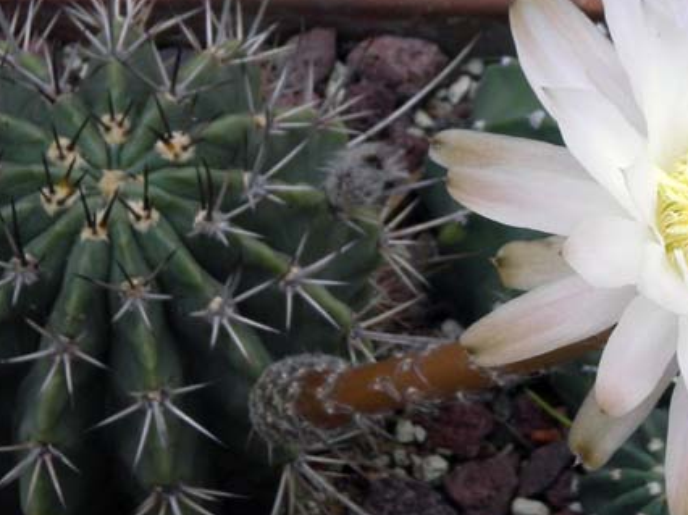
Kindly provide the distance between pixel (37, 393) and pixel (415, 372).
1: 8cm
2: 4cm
1
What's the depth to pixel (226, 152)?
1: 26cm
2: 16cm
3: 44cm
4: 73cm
3
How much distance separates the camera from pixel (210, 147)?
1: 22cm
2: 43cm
2
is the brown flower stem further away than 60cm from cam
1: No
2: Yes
1
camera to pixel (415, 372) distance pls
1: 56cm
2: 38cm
2
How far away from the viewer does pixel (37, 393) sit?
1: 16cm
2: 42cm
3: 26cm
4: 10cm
2
